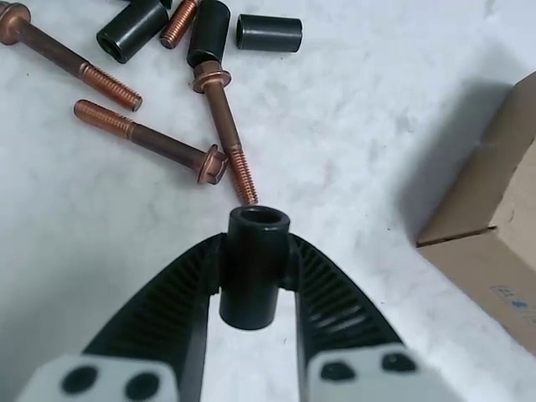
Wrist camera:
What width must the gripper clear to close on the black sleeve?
around 21 mm

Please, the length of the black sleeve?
around 42 mm

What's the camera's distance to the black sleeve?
around 122 mm

